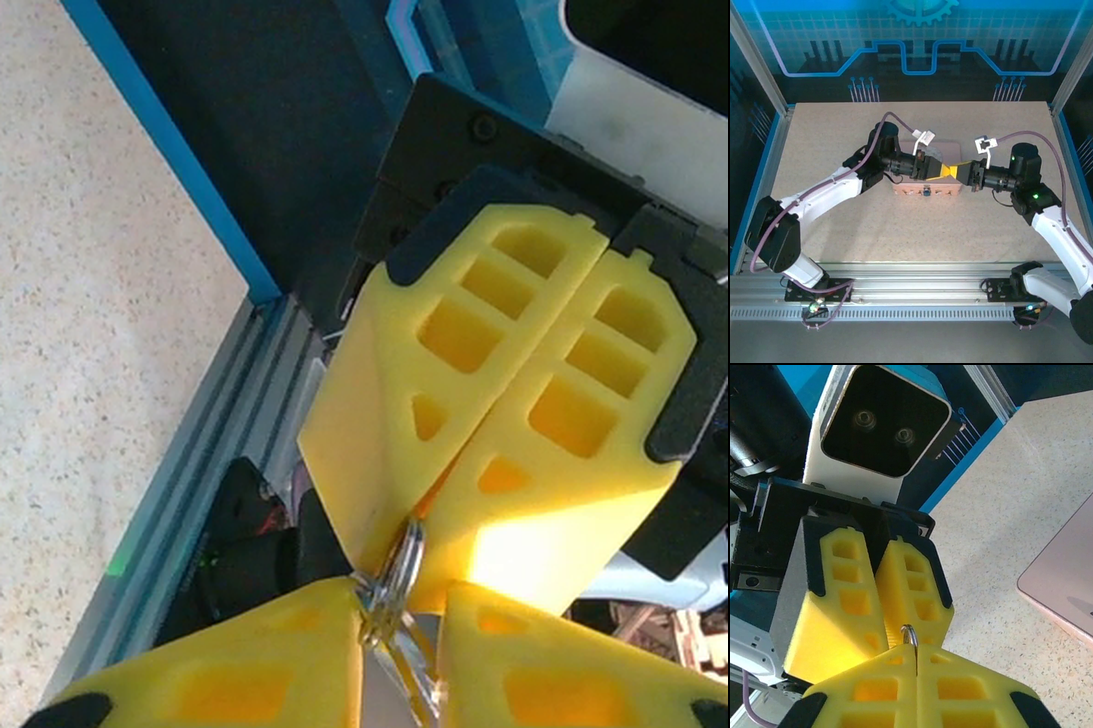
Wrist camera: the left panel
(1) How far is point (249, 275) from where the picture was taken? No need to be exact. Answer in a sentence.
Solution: It's about 26in away.
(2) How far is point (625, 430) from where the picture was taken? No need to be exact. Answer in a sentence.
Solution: It's about 4in away.
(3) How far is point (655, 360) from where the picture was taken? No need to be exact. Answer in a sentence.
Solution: It's about 4in away.
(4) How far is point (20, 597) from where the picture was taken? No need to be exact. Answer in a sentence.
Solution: It's about 14in away.
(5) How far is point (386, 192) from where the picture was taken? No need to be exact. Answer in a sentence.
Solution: It's about 6in away.
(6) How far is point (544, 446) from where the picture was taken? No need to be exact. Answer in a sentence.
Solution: It's about 4in away.
